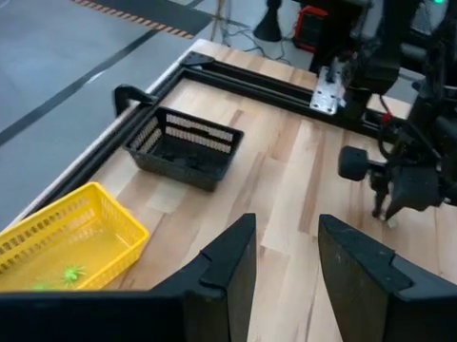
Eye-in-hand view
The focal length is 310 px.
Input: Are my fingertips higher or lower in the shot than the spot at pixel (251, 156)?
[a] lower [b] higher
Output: a
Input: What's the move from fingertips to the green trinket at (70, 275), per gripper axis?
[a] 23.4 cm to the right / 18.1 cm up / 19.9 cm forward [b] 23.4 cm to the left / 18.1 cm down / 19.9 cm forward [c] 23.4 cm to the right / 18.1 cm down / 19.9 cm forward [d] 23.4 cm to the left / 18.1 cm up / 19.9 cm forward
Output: b
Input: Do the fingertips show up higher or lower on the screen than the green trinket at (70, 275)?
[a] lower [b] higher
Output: b
